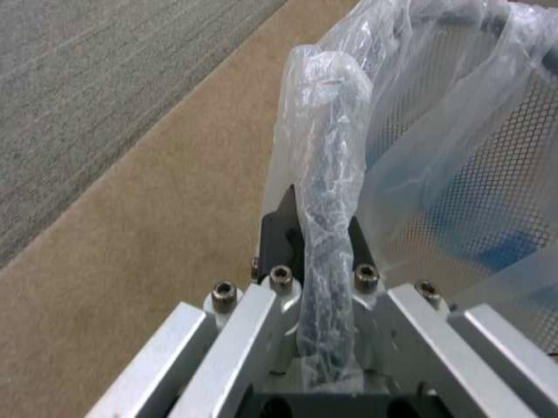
> the depth at pixel <123, 211>? No need to be exact. Reply in plain English.
Pixel <123, 211> has a depth from the camera of 431 mm.
> In this picture, how far from the camera is pixel <424, 18>? No need to be exact. Reply in plain English.
From the lens, pixel <424, 18> is about 147 mm away.
> Estimate depth: pixel <16, 248>. No need to be exact. Reply in plain English.
Seen from the camera, pixel <16, 248> lies at a depth of 378 mm.
> What is the depth value of pixel <435, 17>? No need to be exact. Reply in plain English.
The image puts pixel <435, 17> at a depth of 149 mm.
> What's the front-to-back distance from pixel <364, 37> to pixel <173, 170>, relative to the camera? No need to be exact. Reply in plain English.
In this image, pixel <173, 170> is behind pixel <364, 37> by roughly 362 mm.
> Camera-to-pixel <424, 21> range? No need to be exact. Reply in plain English.
The distance between the lens and pixel <424, 21> is 148 mm.
> Work out how far pixel <16, 248> is from pixel <173, 170>. No need to be exact. Reply in plain English.
The direct distance between pixel <16, 248> and pixel <173, 170> works out to 225 mm.
> Straight-line distance, pixel <364, 37> to pixel <424, 21>? No need to be exact. Reply in plain English.
The distance of pixel <364, 37> from pixel <424, 21> is about 49 mm.
